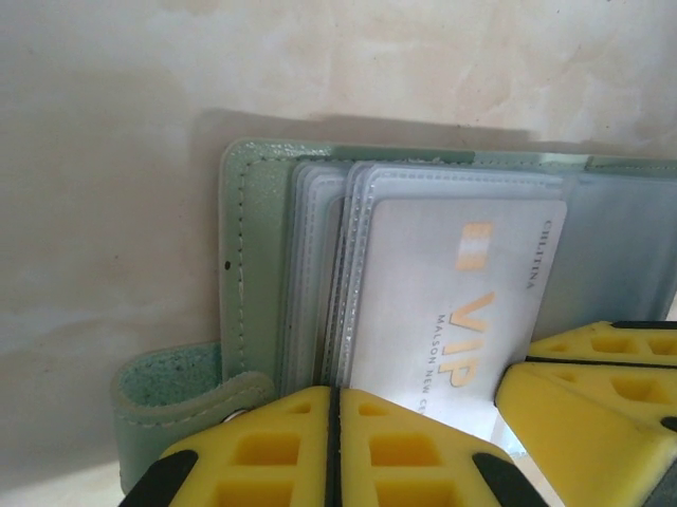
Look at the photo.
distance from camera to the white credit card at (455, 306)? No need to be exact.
9 cm

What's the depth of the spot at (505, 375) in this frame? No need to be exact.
11 cm

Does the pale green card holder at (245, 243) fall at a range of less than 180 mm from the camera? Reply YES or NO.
YES

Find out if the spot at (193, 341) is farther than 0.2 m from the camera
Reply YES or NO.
NO

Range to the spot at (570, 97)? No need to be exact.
11 cm

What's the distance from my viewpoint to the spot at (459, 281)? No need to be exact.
9 cm

